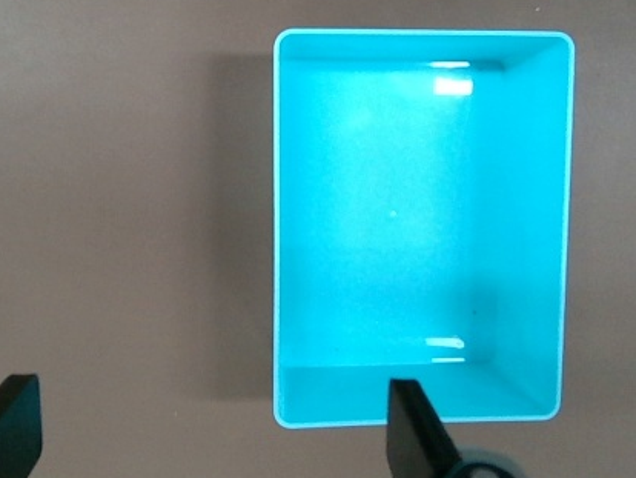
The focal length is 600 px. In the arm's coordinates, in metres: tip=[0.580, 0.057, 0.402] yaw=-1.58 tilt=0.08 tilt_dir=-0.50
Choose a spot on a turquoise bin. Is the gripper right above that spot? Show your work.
Turquoise bin: at (424, 146)
Spot straight below the gripper: (227, 220)
Error right in the picture ≈ 0.190 m
Error up in the picture ≈ 0.068 m
Picture right, in the arm's axes = (cos(yaw), sin(yaw)) = (cos(-1.58), sin(-1.58)) = (-0.009, -1.000)
Picture up, in the arm's axes = (-sin(yaw), cos(yaw)) = (1.000, -0.009)
Move = error right * picture right + error up * picture up = 0.190 * (-0.009, -1.000) + 0.068 * (1.000, -0.009) = (0.066, -0.191) m
Target = tip + move = (0.580, 0.057) + (0.066, -0.191) = (0.646, -0.134) m
Length of the move = sqrt(0.066^2 + (-0.191)^2) = 0.202 m
Lined up (within 0.02 m)? 0.202 >= 0.02, so no
